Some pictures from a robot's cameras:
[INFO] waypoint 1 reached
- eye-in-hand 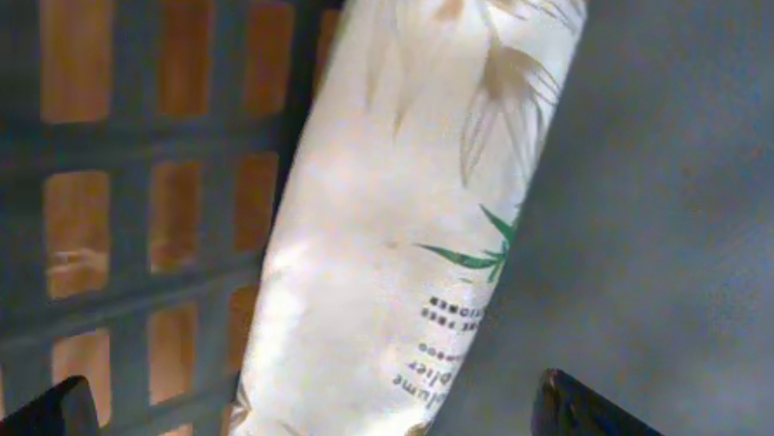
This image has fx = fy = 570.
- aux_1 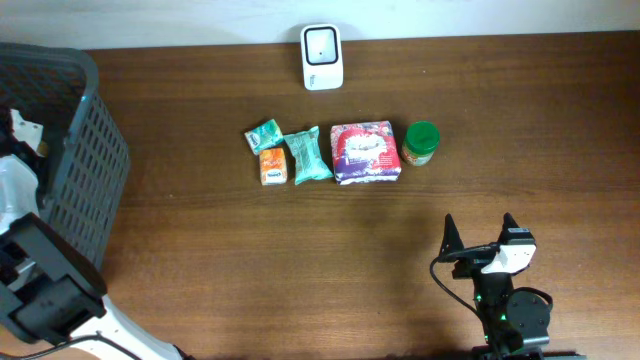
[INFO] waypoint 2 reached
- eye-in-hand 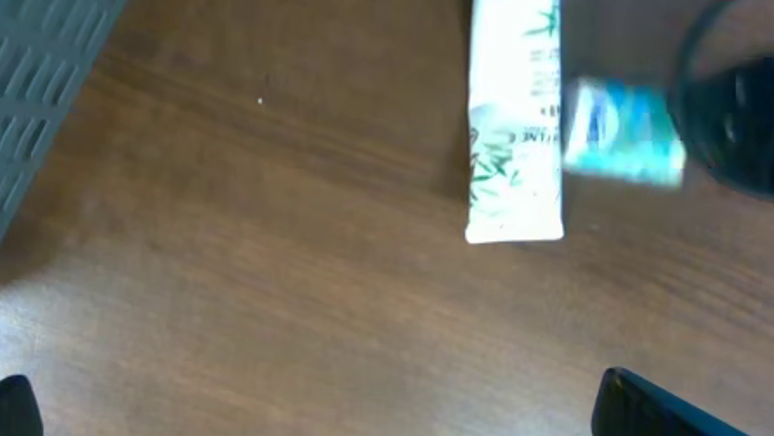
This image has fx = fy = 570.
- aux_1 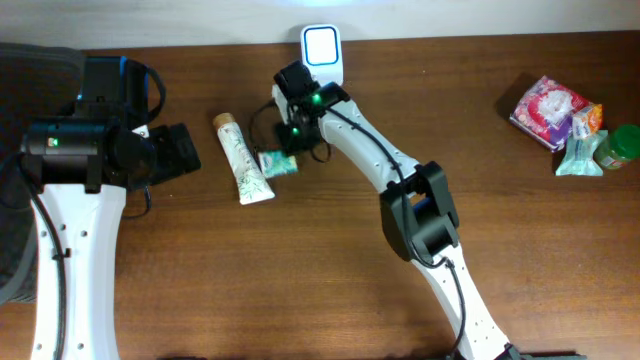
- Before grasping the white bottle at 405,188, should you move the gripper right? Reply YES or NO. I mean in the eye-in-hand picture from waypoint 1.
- YES
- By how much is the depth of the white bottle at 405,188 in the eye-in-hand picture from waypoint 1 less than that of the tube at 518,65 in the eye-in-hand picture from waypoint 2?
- 213 mm
